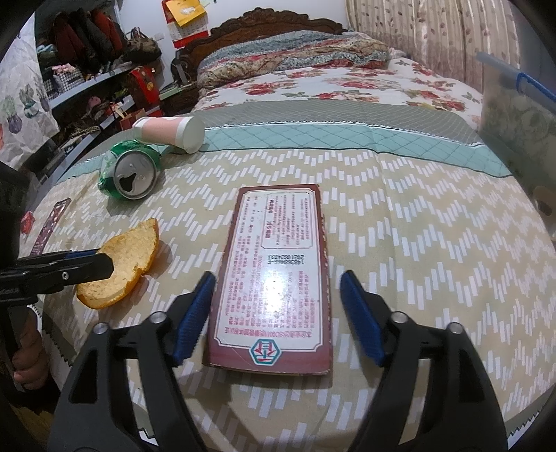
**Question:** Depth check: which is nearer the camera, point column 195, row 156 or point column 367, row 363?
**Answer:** point column 367, row 363

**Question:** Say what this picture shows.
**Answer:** A maroon rectangular object with a grey face lies on a striped cloth between two black gripper fingers, with a few other items to its left.

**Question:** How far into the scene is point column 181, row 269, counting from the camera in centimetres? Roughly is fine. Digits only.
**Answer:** 15

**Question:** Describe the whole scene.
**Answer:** A striped cloth covers a surface where a maroon and grey rectangular object lies near two black gripper fingers. To the left are a curved tan piece, a green round item, a pinkish cylinder and part of a black device. Behind them are floral fabric and a dark carved wooden piece, with assorted clutter at the upper left.

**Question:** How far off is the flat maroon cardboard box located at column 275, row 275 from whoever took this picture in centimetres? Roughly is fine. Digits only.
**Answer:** 11

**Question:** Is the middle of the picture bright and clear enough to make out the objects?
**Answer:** Yes, the middle of the picture is well lit and reasonably sharp.

